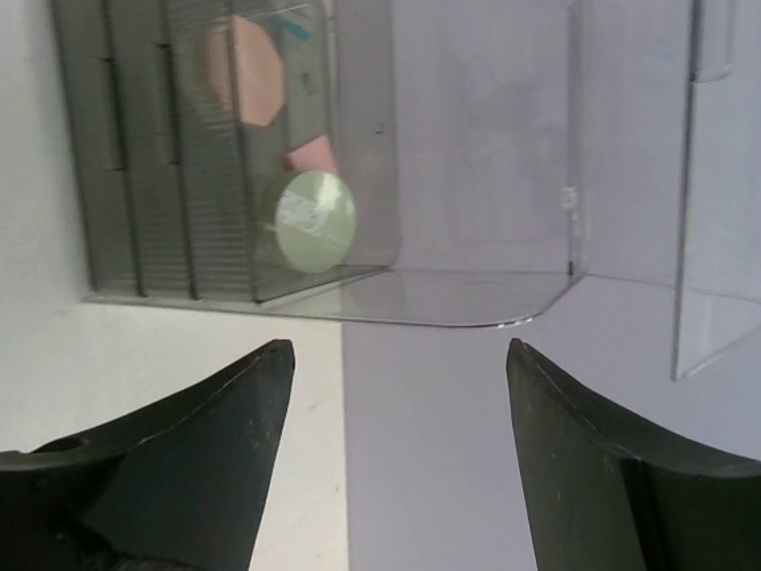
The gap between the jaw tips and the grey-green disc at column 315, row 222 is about 25 cm.
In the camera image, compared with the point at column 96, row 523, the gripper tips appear higher.
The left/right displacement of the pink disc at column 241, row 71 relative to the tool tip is 11 cm left.
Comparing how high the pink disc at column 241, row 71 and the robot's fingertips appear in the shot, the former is higher.
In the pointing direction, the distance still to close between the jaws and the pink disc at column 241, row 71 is 23 cm.
